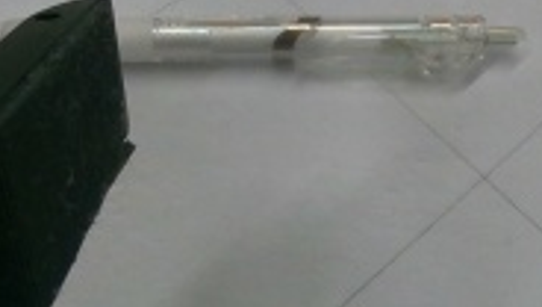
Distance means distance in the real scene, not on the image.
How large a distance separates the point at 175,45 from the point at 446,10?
7.6cm

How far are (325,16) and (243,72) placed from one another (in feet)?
0.10

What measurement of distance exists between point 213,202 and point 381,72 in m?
0.06

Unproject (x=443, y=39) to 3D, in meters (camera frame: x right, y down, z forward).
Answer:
(0.046, -0.030, 0.166)

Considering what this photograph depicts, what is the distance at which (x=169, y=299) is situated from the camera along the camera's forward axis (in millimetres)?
142

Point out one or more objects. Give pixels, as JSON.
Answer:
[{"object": "clear pen", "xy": [307, 42]}]

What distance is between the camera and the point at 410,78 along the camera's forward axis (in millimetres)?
166

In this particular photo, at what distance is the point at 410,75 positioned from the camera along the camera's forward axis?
16.7 centimetres

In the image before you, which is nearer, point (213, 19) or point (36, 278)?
point (36, 278)

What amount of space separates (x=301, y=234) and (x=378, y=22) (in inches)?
2.39

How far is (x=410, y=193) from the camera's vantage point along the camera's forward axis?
0.495 ft

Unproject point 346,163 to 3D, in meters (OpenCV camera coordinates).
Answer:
(0.018, 0.002, 0.155)

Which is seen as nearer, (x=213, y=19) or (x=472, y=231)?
(x=472, y=231)

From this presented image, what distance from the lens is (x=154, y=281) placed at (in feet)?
0.47

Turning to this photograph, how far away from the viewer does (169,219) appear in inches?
5.91

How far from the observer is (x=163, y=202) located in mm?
152

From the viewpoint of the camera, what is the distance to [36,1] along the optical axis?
182 millimetres

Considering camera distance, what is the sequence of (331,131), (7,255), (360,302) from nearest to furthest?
(7,255)
(360,302)
(331,131)
